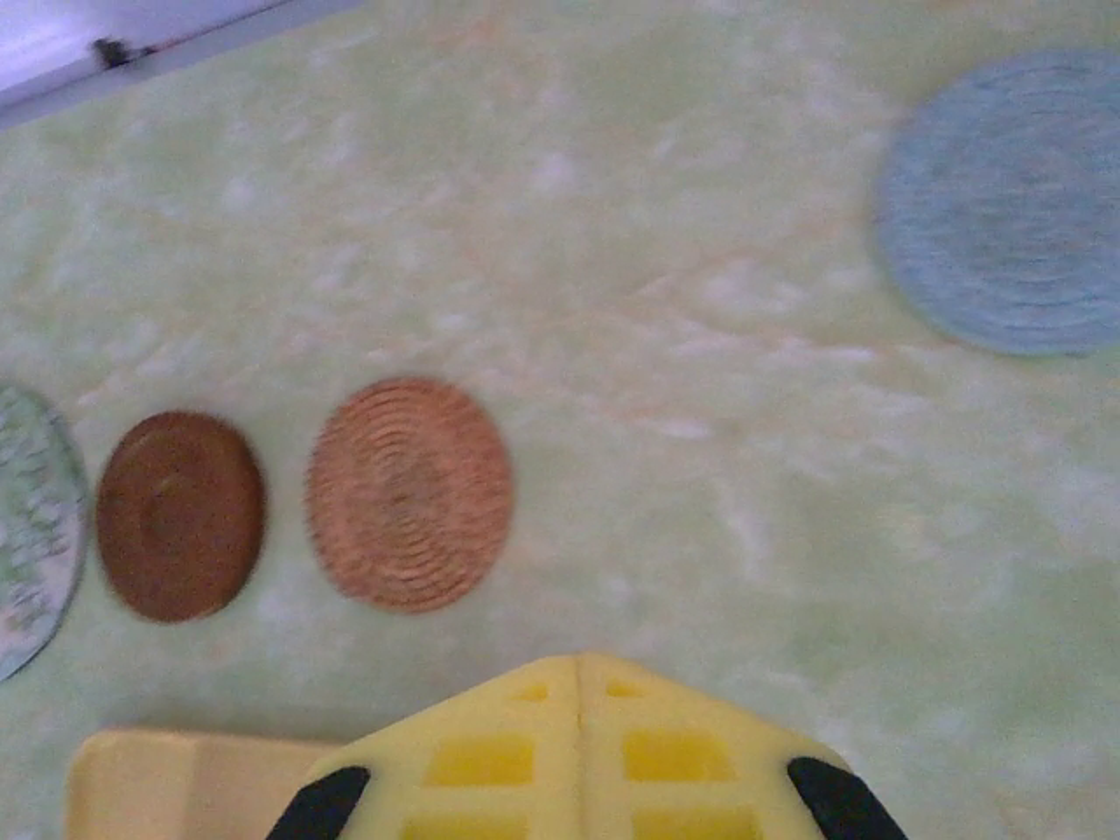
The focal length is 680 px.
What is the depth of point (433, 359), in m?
0.32
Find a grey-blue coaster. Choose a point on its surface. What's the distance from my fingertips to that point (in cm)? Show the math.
Where the fingertips would meet: pixel (577, 688), depth ≈ 9.3 cm
Grey-blue coaster: pixel (1005, 202), depth ≈ 24.1 cm
Ahead = object depth - fingertip depth = 24.1 - 9.3 = 14.8 cm
Right of the fingertips ≈ 15.6 cm
Down from the fingertips ≈ -11.5 cm
Total distance = √(ahead² + right² + down²) = √(14.8² + 15.6² + (-11.5)²) = 24.4 cm
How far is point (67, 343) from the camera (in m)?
0.40
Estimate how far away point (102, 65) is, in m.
0.43
